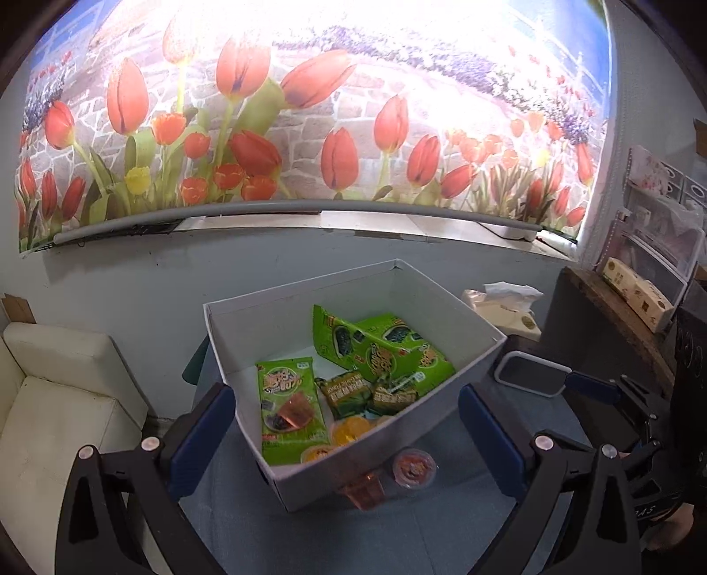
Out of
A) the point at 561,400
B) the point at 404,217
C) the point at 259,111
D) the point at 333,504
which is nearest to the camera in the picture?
the point at 333,504

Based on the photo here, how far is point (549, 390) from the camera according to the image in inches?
13.48

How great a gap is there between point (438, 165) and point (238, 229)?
1.212ft

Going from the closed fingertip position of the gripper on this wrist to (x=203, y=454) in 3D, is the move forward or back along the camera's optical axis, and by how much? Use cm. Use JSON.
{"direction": "back", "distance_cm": 5.7}

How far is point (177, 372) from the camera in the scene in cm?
60.5

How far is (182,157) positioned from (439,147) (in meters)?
0.420

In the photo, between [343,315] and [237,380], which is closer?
[237,380]

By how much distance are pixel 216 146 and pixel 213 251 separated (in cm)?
19.5

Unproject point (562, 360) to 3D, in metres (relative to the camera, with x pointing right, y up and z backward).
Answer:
(0.341, -0.088, -0.329)

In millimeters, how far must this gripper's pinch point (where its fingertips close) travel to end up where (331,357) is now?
250

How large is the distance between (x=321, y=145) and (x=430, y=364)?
1.165 feet

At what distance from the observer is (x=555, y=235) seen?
0.627 meters

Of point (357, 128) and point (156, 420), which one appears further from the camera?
point (156, 420)

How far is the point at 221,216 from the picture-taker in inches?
18.46

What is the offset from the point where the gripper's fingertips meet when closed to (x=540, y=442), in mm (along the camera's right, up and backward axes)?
(60, -8, 69)

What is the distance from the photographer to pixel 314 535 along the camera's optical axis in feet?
0.627

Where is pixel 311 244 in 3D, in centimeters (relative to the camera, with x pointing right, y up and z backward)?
(-6.6, 10.9, -47.5)

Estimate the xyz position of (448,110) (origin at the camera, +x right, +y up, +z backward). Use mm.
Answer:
(167, 327, -348)

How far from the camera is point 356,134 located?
35.7 centimetres

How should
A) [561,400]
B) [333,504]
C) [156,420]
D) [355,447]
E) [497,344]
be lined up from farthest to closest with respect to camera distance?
[156,420]
[561,400]
[497,344]
[333,504]
[355,447]

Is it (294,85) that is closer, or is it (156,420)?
(294,85)

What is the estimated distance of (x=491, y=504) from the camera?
21.9 centimetres

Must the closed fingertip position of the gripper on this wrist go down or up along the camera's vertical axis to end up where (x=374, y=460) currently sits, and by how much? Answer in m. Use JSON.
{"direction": "down", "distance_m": 0.114}

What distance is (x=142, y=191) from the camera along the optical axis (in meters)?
0.314

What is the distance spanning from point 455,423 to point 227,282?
457 millimetres

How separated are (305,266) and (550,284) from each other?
66.9 centimetres

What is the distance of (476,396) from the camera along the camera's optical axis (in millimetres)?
94
